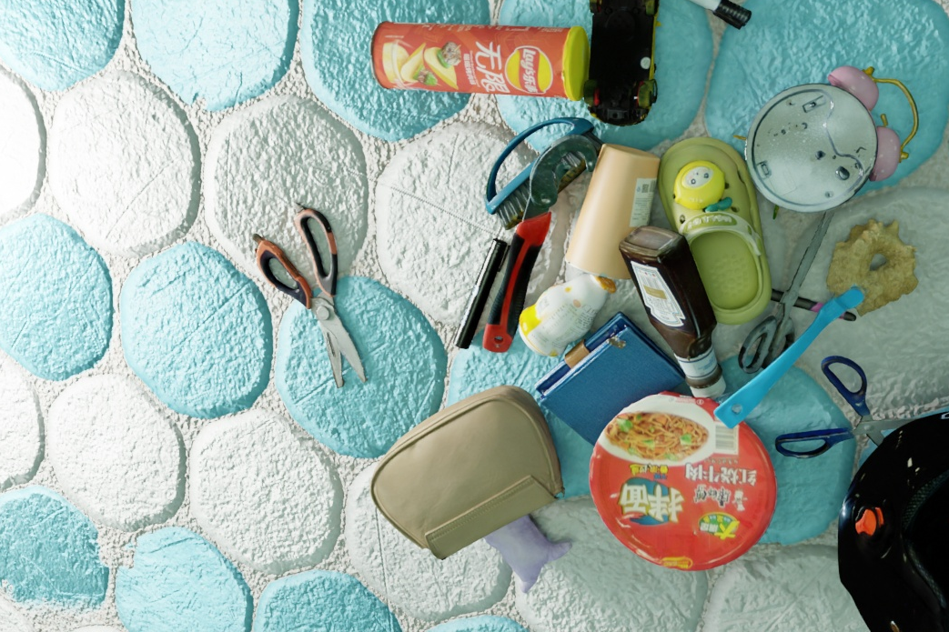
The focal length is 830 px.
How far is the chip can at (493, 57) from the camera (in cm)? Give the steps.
Edge pixels: (371, 58), (589, 64)
Actual size across the view ~ 22.0 cm
Size in the image = sqrt((589 - 371)**2 + (64 - 58)**2) = 218 px
Depth = focal length * actual size / size in the image = 830 * 22.0 / 218 = 83.8 cm
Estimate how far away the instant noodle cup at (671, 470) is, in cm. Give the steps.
Edge pixels: (589, 481), (776, 482)
Actual size across the view ~ 19.8 cm
Size in the image = sqrt((776 - 589)**2 + (482 - 481)**2) = 187 px
Depth = focal length * actual size / size in the image = 830 * 19.8 / 187 = 87.9 cm
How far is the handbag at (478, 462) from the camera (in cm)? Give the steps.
Edge pixels: (382, 514), (548, 427)
Actual size across the view ~ 20.8 cm
Size in the image = sqrt((548 - 382)**2 + (514 - 427)**2) = 187 px
Depth = focal length * actual size / size in the image = 830 * 20.8 / 187 = 92.3 cm
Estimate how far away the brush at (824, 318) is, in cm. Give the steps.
Edge pixels: (715, 413), (913, 261)
Actual size across the view ~ 24.0 cm
Size in the image = sqrt((913 - 715)**2 + (413 - 261)**2) = 250 px
Depth = focal length * actual size / size in the image = 830 * 24.0 / 250 = 79.7 cm
